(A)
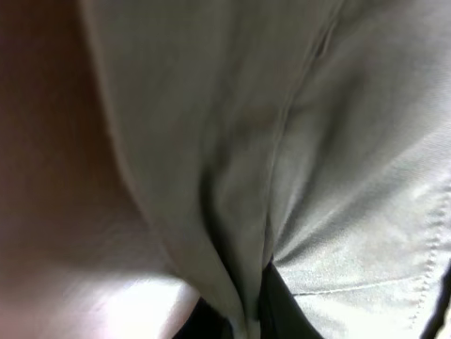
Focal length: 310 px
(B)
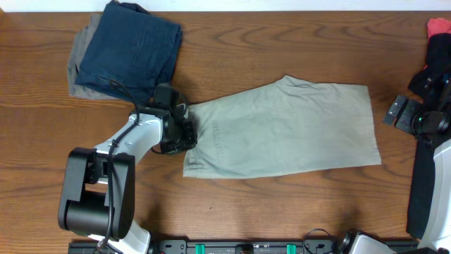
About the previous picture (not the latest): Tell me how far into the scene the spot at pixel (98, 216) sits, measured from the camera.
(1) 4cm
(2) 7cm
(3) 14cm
(2) 7cm
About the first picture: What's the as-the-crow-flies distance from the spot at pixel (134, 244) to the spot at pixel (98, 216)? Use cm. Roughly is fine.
1cm.
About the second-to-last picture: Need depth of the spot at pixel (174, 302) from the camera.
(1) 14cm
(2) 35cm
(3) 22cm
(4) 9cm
(4) 9cm
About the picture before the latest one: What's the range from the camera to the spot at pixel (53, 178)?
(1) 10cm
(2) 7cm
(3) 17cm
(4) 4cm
(2) 7cm
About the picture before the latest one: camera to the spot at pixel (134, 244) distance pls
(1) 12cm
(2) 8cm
(2) 8cm
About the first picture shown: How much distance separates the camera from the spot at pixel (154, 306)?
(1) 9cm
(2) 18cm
(1) 9cm
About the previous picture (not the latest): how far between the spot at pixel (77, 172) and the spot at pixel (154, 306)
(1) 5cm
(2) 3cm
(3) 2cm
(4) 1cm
(1) 5cm
